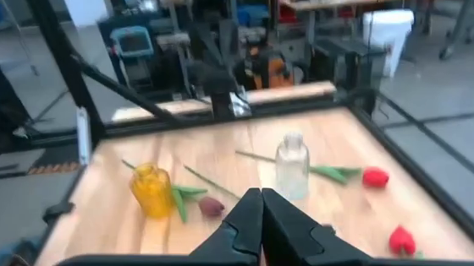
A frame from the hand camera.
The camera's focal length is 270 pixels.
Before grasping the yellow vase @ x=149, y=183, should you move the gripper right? No.
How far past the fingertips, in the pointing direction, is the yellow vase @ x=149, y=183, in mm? Approx. 339mm.
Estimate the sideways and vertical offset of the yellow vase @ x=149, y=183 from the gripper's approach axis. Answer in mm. Left by 167mm; down by 170mm.
